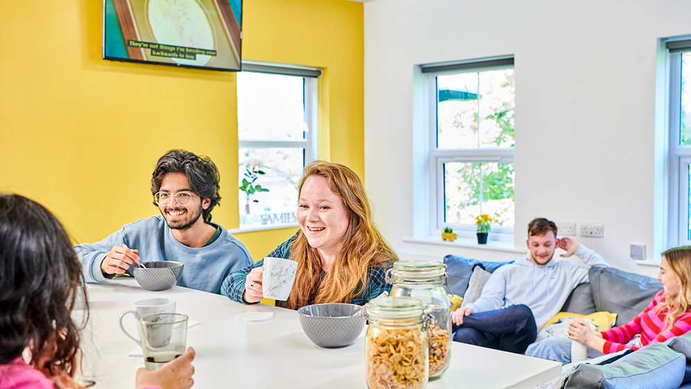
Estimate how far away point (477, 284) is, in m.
3.60
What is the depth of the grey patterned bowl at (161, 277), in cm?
186.6
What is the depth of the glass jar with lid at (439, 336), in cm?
108.3
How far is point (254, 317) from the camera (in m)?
1.51
